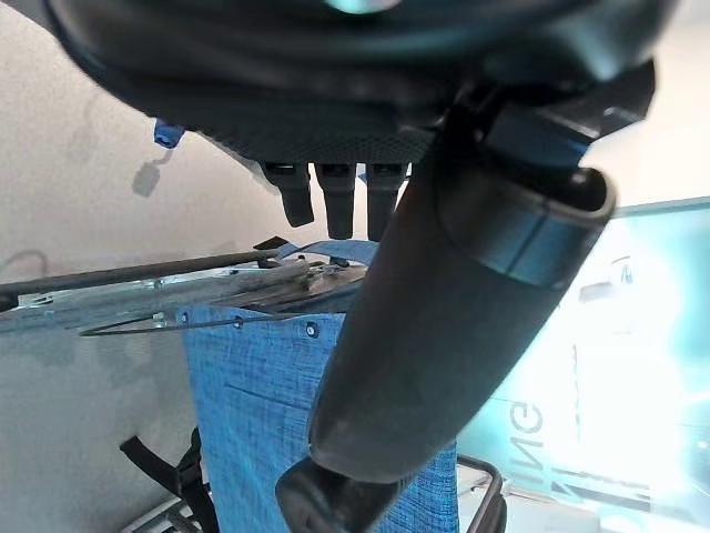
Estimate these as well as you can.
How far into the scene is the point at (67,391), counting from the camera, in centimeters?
63.1 centimeters
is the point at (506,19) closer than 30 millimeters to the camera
No
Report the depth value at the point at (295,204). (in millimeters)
154 millimeters
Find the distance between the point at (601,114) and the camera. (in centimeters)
4.6 centimeters
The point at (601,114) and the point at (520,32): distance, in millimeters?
17 millimeters
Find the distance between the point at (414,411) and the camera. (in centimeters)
6.4 centimeters
